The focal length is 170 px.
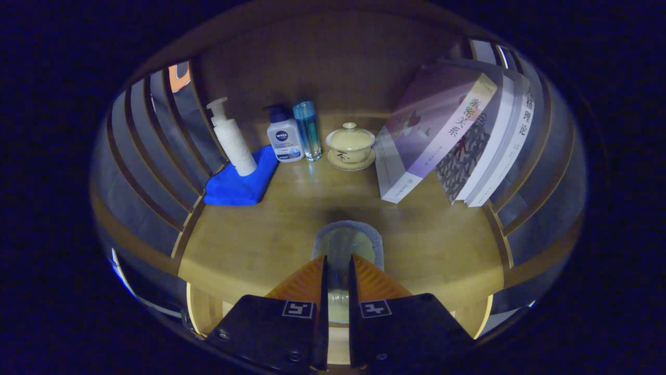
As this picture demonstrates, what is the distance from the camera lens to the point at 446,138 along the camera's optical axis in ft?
0.467

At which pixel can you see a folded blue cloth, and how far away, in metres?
(239, 182), 0.266 metres

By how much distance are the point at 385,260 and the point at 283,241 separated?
0.439 feet

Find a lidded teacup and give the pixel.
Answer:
(350, 146)

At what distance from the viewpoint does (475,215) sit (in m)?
0.199

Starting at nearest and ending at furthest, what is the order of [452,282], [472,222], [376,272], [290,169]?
[376,272] < [452,282] < [472,222] < [290,169]

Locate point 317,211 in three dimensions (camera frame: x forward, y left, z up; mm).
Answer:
(240, 29, -36)

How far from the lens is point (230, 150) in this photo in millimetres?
249

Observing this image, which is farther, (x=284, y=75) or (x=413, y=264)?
(x=284, y=75)

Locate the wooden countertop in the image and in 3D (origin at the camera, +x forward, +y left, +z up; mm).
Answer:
(250, 245), at (201, 124, -90)

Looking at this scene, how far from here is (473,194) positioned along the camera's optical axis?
0.197 m

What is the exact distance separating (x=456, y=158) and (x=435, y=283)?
0.671ft

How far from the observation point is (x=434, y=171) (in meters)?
0.281

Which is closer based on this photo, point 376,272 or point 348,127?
point 376,272

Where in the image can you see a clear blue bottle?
(307, 130)

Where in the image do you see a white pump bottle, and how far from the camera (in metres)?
(232,139), 0.239 metres

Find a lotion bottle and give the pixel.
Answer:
(284, 139)

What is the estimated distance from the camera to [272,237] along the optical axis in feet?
0.694

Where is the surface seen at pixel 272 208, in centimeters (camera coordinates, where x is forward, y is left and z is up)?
(25.0, 10.2, -3.3)

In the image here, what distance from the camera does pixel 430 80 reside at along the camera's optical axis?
6.09 inches

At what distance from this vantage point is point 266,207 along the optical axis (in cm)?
25.1

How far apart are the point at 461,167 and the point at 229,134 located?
0.376 metres

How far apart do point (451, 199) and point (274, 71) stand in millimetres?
386
